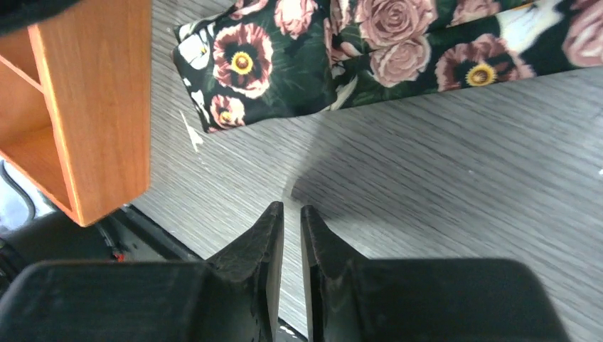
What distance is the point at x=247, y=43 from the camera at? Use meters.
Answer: Roughly 0.091 meters.
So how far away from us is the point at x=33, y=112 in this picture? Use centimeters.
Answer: Roughly 20.7 centimeters from the viewpoint.
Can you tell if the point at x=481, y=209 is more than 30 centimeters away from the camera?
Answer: No.
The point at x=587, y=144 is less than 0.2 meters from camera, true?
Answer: Yes.
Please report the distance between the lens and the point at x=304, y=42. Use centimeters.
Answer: About 8.4 centimeters from the camera.
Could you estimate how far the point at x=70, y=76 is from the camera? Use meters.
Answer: Its depth is about 0.128 meters.
